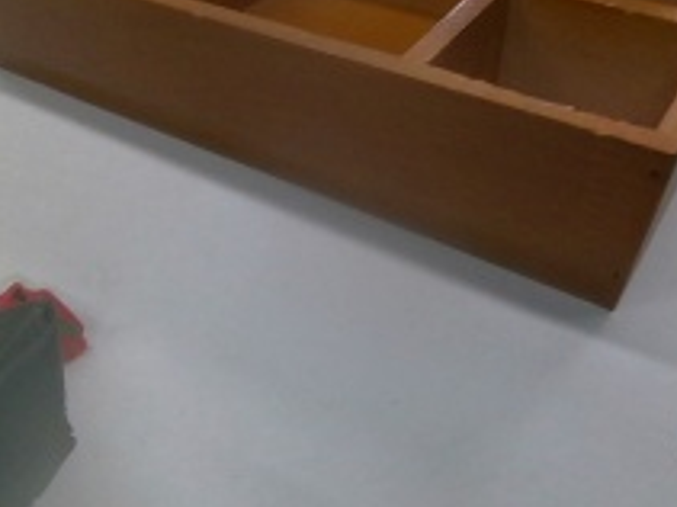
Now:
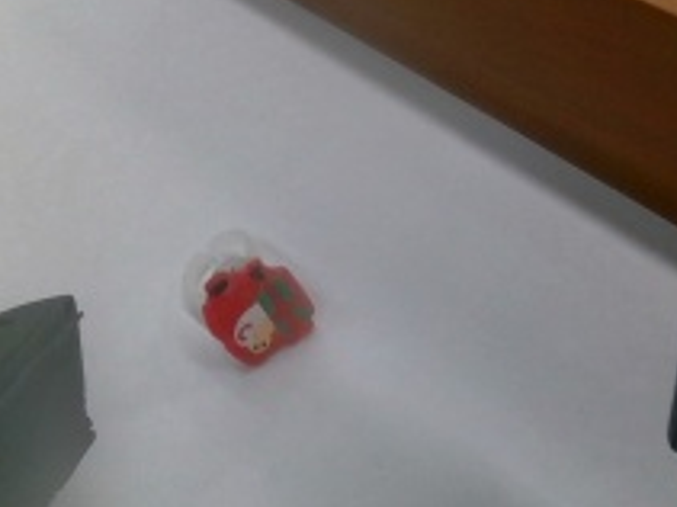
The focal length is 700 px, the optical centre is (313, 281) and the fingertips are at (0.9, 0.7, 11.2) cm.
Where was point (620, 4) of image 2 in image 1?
[289, 51]
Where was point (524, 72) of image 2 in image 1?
[249, 119]
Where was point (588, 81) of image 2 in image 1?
[292, 117]
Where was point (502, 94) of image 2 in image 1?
[239, 142]
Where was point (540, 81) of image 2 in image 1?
[261, 124]
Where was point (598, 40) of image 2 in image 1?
[287, 82]
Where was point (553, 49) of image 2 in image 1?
[262, 96]
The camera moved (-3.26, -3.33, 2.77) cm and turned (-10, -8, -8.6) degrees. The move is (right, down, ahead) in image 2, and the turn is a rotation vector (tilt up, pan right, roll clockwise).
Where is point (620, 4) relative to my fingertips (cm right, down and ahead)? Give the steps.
Same point in image 1: (289, 51)
Lens distortion: small
Corrected for the turn = (289, 51) rotated by (10, 8, 8.6) degrees = (436, -90)
Disparity in x = 436 − 620 = -184 px
Pixels from centre = 436 − 313 = 123 px
Depth = (focal length × move right − pixels from centre × move ahead) ÷ disparity = (700 × (-3.26) − 123 × 2.77) ÷ (-184) = (-2282 − 340.71) ÷ (-184) = -2622.71 ÷ (-184) = 14.3 cm
Right of the camera = (x − centre x) × depth ÷ focal length = (620 − 313) × 14.3 ÷ 700 = 6.3 cm
Down from the camera = (y − centre y) × depth ÷ focal length = (4 − 281) × 14.3 ÷ 700 = -5.7 cm
Offset = (right, down, depth) − fingertips = (6.3, -5.7, 14.3) − (0.9, 0.7, 11.2) = (5.4, -6.4, 3.1) cm
Would the fingertips close on that exact spot? no
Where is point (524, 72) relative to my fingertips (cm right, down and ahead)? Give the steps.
Same point in image 1: (249, 119)
Lens distortion: small
Corrected for the turn = (249, 119) rotated by (10, 8, 8.6) degrees = (382, -17)
Disparity in x = 382 − 524 = -142 px
Pixels from centre = 382 − 313 = 69 px
Depth = (focal length × move right − pixels from centre × move ahead) ÷ disparity = (700 × (-3.26) − 69 × 2.77) ÷ (-142) = (-2282 − 191.13) ÷ (-142) = -2473.13 ÷ (-142) = 17.4 cm
Right of the camera = (x − centre x) × depth ÷ focal length = (524 − 313) × 17.4 ÷ 700 = 5.2 cm
Down from the camera = (y − centre y) × depth ÷ focal length = (72 − 281) × 17.4 ÷ 700 = -5.2 cm
Offset = (right, down, depth) − fingertips = (5.2, -5.2, 17.4) − (0.9, 0.7, 11.2) = (4.3, -5.9, 6.2) cm
Would the fingertips close on that exact spot? no
